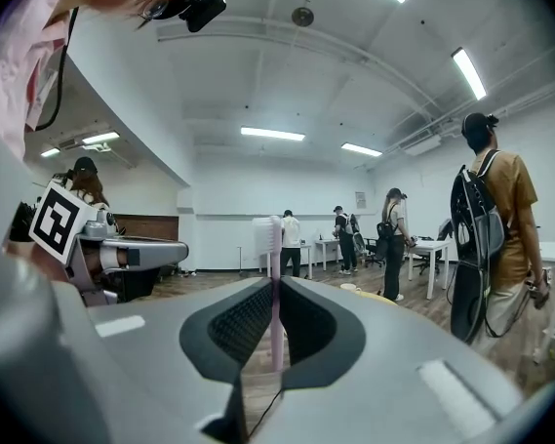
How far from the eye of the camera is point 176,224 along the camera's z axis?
10.781ft

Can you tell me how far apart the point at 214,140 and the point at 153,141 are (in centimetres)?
180.4

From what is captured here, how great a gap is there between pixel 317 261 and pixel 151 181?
4.947 metres

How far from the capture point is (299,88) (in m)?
1.871

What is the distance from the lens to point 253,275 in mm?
3194

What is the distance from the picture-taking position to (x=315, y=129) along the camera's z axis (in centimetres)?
288.9

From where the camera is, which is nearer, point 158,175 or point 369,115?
point 369,115

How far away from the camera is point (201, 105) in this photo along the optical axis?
2059mm

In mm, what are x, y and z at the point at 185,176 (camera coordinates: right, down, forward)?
(-1941, -941, 2735)

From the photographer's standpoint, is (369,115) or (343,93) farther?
(369,115)

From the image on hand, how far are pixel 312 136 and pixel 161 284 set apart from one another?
453.3 centimetres

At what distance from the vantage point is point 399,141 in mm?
2431

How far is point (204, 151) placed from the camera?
327.6cm

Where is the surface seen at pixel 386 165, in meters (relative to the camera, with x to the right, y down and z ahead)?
(3.353, -1.672, 3.720)

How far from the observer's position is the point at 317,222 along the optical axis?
399.3 centimetres

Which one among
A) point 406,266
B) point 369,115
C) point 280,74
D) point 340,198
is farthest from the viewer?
point 340,198

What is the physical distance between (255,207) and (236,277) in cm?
169.5
